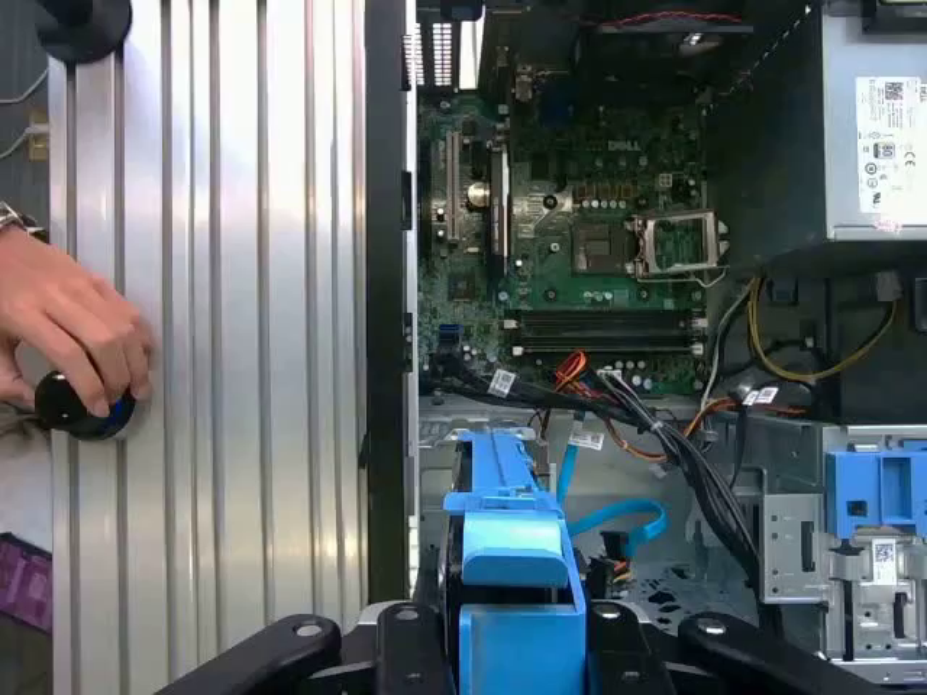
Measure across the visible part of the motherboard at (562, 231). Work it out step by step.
Physical size ~ 21.1 cm
Edge pixels: (551, 372), (572, 113)
Apparent size = sqrt((572 - 551)**2 + (372 - 113)**2) = 260 px
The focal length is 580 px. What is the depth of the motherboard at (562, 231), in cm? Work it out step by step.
Depth = focal length * physical size / apparent size = 580 * 21.1 / 260 = 47.1 cm
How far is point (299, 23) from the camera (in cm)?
48.3
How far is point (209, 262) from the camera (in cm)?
47.2
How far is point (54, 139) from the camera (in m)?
0.48
